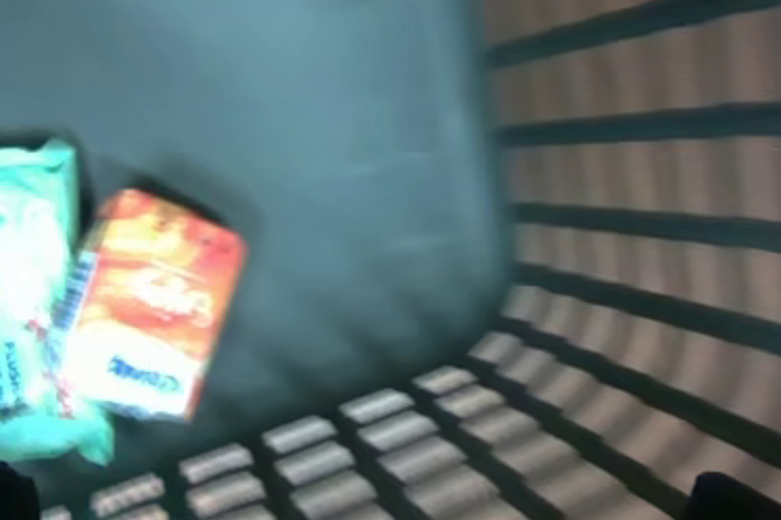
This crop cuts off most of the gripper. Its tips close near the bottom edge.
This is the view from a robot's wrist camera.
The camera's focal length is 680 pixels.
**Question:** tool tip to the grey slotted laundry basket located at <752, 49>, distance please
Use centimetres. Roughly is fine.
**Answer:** It measures 18 centimetres.

